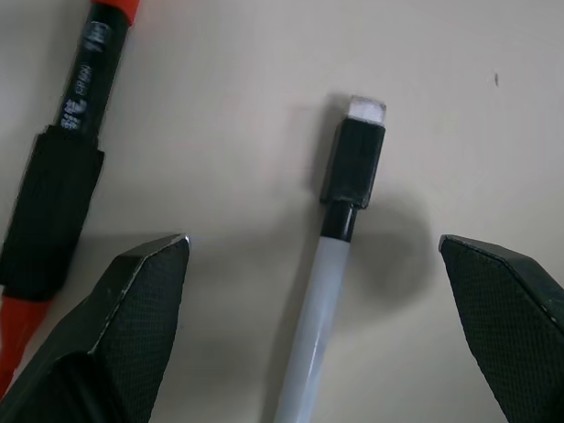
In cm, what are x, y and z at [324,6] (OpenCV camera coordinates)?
(1.4, -6.6, 11.6)

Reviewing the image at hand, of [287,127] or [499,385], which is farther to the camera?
[287,127]

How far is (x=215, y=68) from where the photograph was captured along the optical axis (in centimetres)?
11.2

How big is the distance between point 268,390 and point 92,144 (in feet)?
0.28

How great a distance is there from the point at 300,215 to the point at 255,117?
0.108ft

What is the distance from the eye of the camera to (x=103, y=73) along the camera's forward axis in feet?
0.33

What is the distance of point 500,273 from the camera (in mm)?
73

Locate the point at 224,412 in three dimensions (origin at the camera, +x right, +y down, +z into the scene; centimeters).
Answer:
(-1.6, 5.7, 10.1)

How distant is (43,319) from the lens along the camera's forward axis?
100 millimetres

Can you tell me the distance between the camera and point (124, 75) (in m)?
0.11

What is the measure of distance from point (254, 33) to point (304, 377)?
10.5cm

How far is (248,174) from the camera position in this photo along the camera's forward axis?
0.11 meters

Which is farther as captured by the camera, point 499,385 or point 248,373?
point 248,373

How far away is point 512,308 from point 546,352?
0.033 ft

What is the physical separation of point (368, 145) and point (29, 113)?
0.10 metres

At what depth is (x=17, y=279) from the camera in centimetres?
9.3

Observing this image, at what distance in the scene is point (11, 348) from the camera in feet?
0.30

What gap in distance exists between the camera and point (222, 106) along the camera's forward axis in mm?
111

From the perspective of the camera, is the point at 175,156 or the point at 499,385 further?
the point at 175,156

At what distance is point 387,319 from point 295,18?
98 mm

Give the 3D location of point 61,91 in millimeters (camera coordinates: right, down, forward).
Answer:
(-66, -36, 108)
